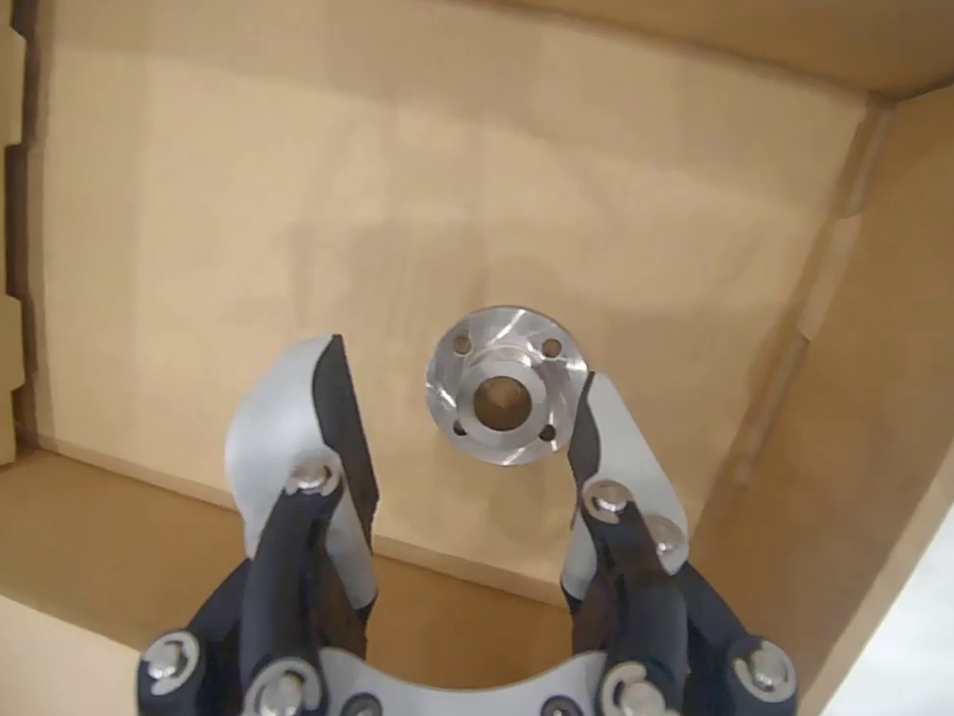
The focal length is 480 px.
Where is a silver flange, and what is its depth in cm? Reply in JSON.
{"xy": [499, 394], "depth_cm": 15.9}
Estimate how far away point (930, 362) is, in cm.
10.5
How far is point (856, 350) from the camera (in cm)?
12.9
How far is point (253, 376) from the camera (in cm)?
18.4
